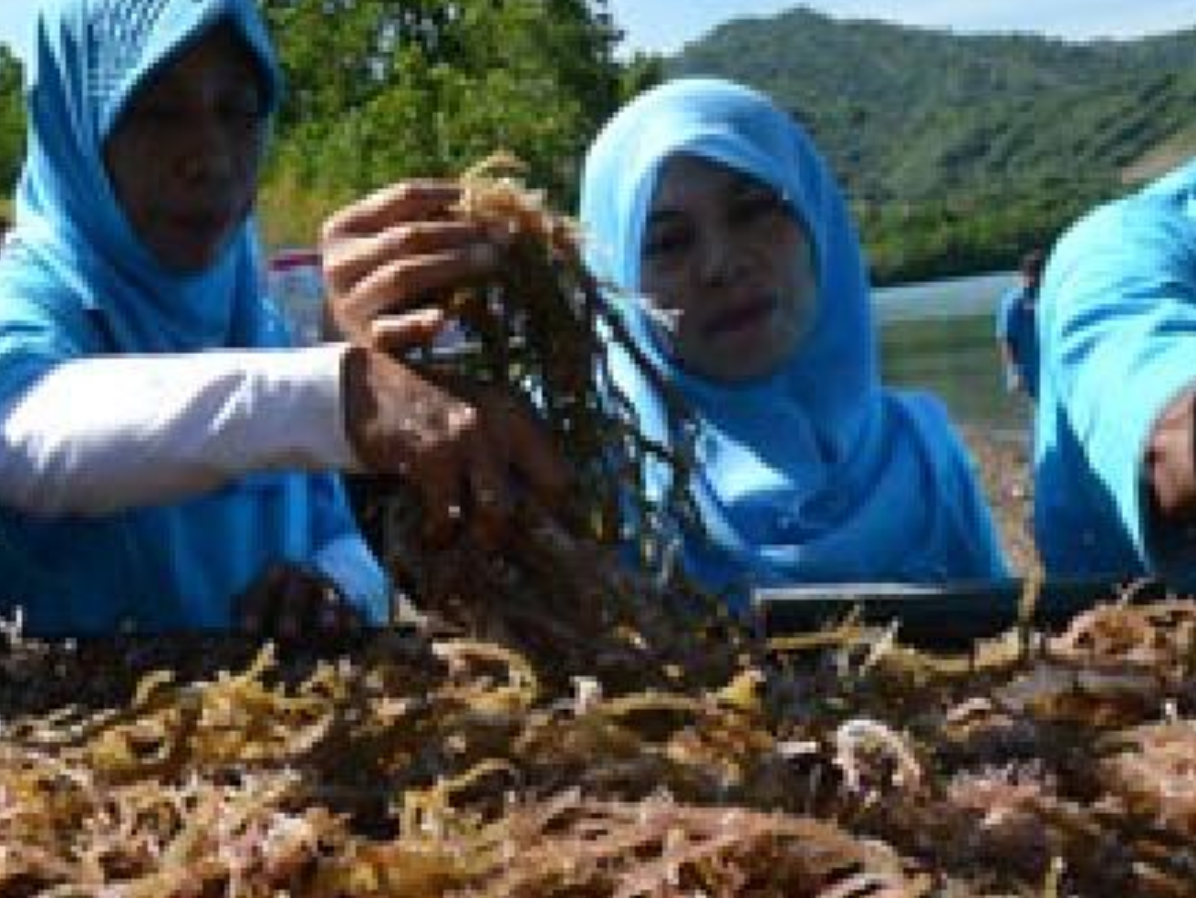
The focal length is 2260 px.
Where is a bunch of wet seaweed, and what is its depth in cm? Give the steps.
Location: (603, 458)
Endpoints: (504, 154), (595, 666)
Span in the image = √((595 − 504)² + (666 − 154)²) = 520 px
Physical span ≈ 31.6 cm
Distance from the camera = focal length × physical span / span in the image = 2260 × 31.6 / 520 = 137.3 cm
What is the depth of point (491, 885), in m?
1.03
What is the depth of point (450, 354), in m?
1.38
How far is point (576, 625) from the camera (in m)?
1.31
